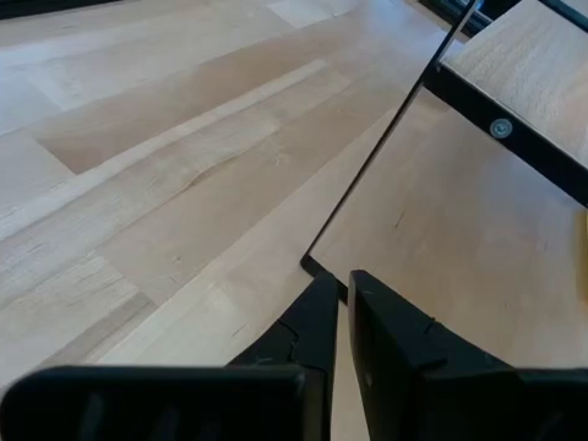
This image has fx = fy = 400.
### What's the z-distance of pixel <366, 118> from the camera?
~385 mm

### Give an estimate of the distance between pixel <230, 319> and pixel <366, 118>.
~251 mm

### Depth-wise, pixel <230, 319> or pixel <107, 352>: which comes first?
pixel <107, 352>

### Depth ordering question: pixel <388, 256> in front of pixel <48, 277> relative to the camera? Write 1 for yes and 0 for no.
0

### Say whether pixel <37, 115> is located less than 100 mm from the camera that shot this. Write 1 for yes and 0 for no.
0

